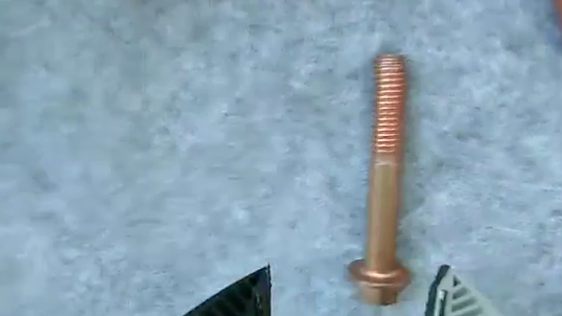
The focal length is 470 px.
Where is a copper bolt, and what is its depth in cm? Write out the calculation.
Position in the image: (382, 166)
Opposite edges: (379, 55), (379, 303)
Size in pixels = 303 - 55 = 248 px
Real size ~ 7.5 cm
Distance = focal length * real size / size in pixels = 470 * 7.5 / 248 = 14.2 cm
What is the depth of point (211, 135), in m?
0.145
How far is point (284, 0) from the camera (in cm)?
12.7
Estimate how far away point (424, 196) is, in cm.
14.2
